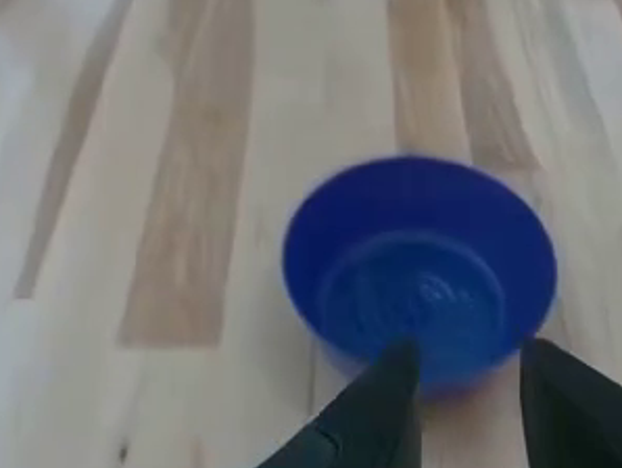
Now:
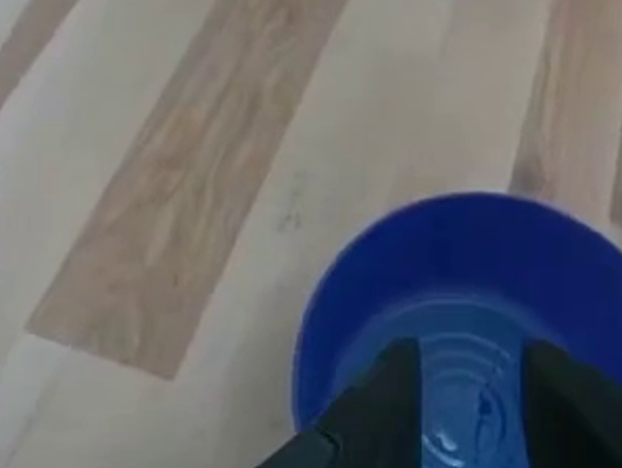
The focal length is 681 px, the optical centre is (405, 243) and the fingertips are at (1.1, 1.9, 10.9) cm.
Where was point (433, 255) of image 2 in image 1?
[358, 212]
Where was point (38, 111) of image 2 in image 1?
[78, 225]
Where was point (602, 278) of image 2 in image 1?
[481, 200]
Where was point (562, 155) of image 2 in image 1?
[427, 138]
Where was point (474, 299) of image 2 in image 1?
[400, 236]
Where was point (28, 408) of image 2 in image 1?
[133, 389]
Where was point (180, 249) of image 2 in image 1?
[196, 273]
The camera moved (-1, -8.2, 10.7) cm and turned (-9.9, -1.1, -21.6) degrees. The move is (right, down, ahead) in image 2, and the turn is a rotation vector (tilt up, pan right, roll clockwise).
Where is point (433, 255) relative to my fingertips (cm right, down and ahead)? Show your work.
Match in image 1: (358, 212)
Lens distortion: small
Corrected for the turn = (358, 212) rotated by (9.9, 1.1, 21.6) degrees = (407, 82)
Parallax in y = 82 − 255 = -173 px
Pixels from centre = 82 − 243 = -161 px
Depth = (focal length × move down − pixels from centre × move ahead) ÷ parallax = (681 × (-8.2) − (-161) × 10.7) ÷ (-173) = (-5584.2 − (-1722.7)) ÷ (-173) = -3861.5 ÷ (-173) = 22.3 cm
Right of the camera = (x − centre x) × depth ÷ focal length = (433 − 405) × 22.3 ÷ 681 = 0.9 cm
Down from the camera = (y − centre y) × depth ÷ focal length = (255 − 243) × 22.3 ÷ 681 = 0.4 cm
From the fingertips = (right, down, depth) − fingertips = (0.9, 0.4, 22.3) − (1.1, 1.9, 10.9) = (-0.2, -1.5, 11.4) cm
Between the fingers? no
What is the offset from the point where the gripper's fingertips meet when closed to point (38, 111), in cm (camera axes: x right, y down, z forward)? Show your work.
Match in image 1: (78, 225)
Lens distortion: small
Corrected for the turn = (78, 225) rotated by (9.9, 1.1, 21.6) degrees = (135, -12)
Parallax in y = -12 − 111 = -123 px
Pixels from centre = -12 − 243 = -255 px
Depth = (focal length × move down − pixels from centre × move ahead) ÷ parallax = (681 × (-8.2) − (-255) × 10.7) ÷ (-123) = (-5584.2 − (-2728.5)) ÷ (-123) = -2855.7 ÷ (-123) = 23.2 cm
Right of the camera = (x − centre x) × depth ÷ focal length = (38 − 405) × 23.2 ÷ 681 = -12.5 cm
Down from the camera = (y − centre y) × depth ÷ focal length = (111 − 243) × 23.2 ÷ 681 = -4.5 cm
From the fingertips = (right, down, depth) − fingertips = (-12.5, -4.5, 23.2) − (1.1, 1.9, 10.9) = (-13.6, -6.4, 12.3) cm
Between the fingers? no
